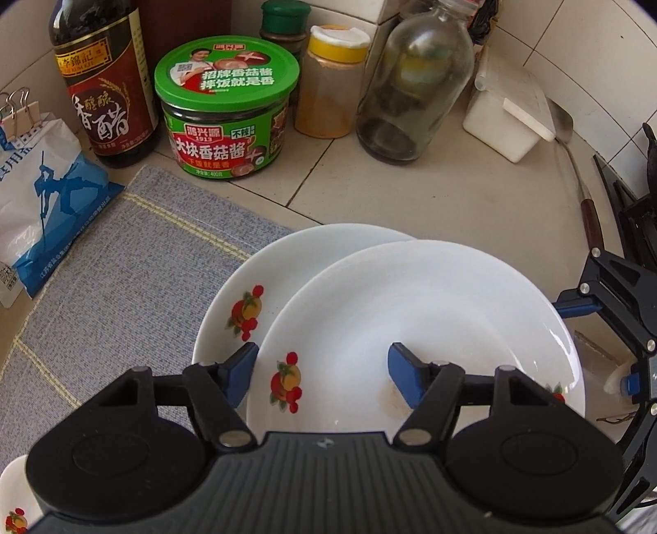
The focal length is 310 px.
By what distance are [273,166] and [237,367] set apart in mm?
174

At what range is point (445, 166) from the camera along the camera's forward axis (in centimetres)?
27.9

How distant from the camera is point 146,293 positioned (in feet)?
0.567

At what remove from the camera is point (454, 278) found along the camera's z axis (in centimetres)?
16.2

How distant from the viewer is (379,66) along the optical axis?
0.636ft

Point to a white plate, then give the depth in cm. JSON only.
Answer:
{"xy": [410, 329], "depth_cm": 16.1}

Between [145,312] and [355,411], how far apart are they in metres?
0.139

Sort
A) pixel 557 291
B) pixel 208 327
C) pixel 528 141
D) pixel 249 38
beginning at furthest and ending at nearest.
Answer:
pixel 528 141
pixel 557 291
pixel 249 38
pixel 208 327

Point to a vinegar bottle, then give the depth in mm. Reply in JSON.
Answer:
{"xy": [106, 82], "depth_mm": 135}

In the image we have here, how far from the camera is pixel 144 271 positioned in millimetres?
178

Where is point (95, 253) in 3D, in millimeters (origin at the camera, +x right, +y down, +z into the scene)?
(-165, -16, 174)

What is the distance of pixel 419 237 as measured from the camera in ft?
0.765

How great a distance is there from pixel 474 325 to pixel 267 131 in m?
0.187

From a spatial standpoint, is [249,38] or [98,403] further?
[249,38]

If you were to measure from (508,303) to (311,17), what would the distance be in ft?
0.913

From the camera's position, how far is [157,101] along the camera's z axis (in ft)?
0.637

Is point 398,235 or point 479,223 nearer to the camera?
point 398,235

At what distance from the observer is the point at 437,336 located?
0.161 meters

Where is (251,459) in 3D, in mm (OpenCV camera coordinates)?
(-15, 37, 52)
